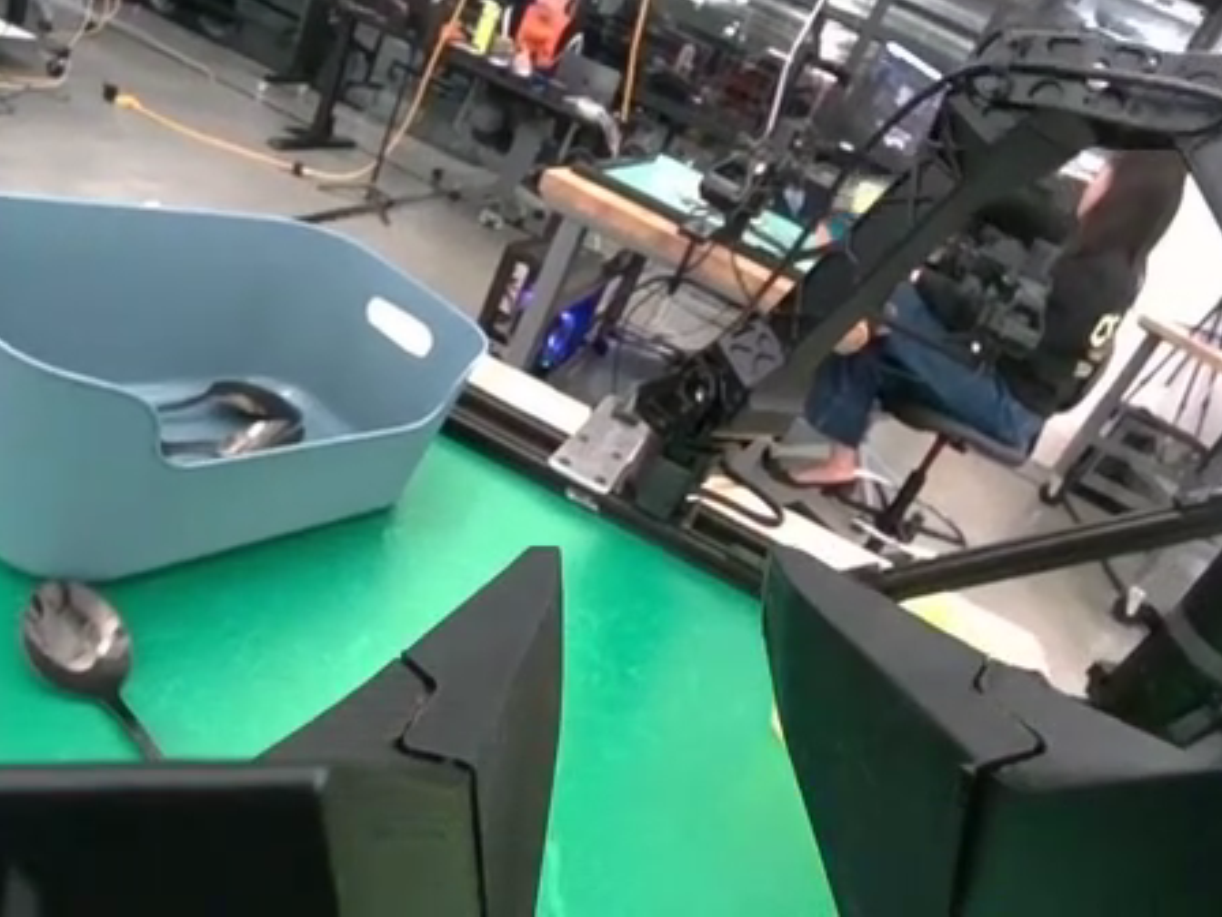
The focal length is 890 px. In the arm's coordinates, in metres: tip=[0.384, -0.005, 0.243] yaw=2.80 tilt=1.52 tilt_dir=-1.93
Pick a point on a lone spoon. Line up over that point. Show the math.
Lone spoon: pixel (80, 650)
Spot straight below the gripper: below the image
Offset right in the image ≈ -0.130 m
Offset up in the image ≈ 0.194 m
Image right, in the arm's axes = (cos(yaw), sin(yaw)) = (cos(2.80), sin(2.80)) = (-0.942, 0.335)
Image up, in the arm's axes = (-sin(yaw), cos(yaw)) = (-0.335, -0.942)
Move = offset right · image right + offset up · image up = -0.130 · (-0.942, 0.335) + 0.194 · (-0.335, -0.942) = (0.057, -0.226) m
New position = tip + move = (0.384, -0.005) + (0.057, -0.226) = (0.441, -0.231) m
Length of the move = √(0.057² + (-0.226)²) = 0.233 m
Lined up before moving (within 0.02 m)? 0.233 ≥ 0.02, so no
